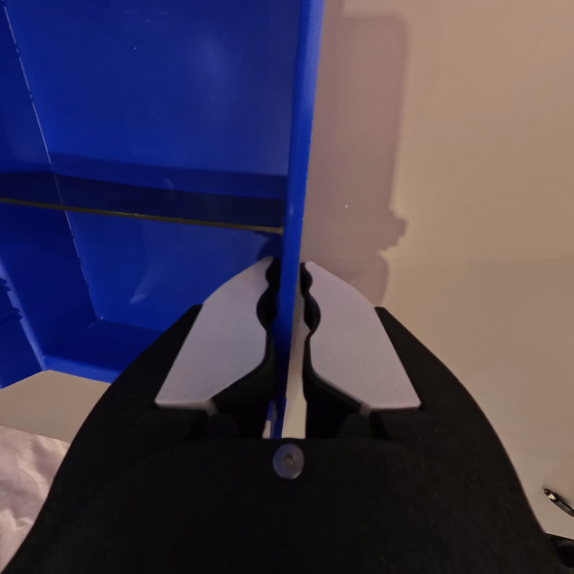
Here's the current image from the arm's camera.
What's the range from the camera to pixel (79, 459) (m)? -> 0.053
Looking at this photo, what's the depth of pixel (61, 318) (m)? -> 0.217
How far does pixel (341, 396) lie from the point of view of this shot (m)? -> 0.065
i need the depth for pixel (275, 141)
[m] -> 0.150
